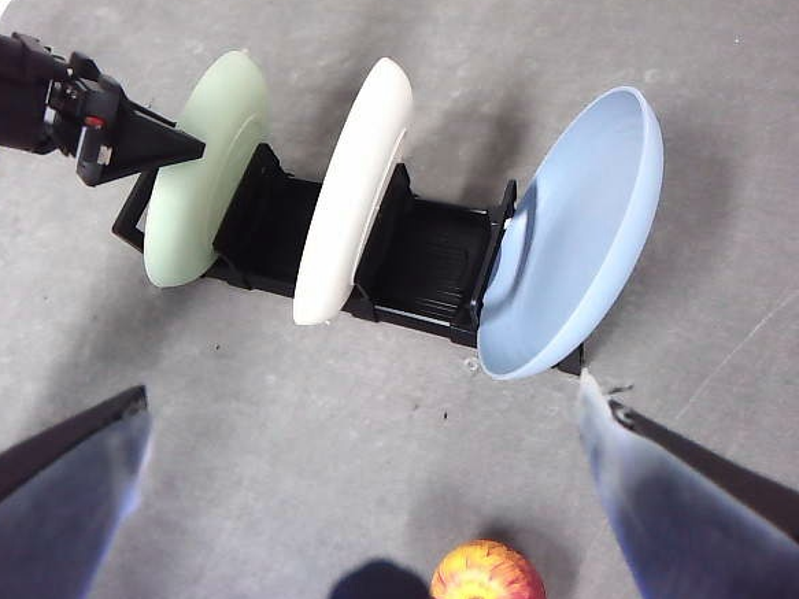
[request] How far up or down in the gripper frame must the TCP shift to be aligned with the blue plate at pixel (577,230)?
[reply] down: 44 mm
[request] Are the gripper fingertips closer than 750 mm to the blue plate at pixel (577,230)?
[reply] yes
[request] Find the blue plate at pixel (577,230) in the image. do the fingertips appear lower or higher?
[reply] lower
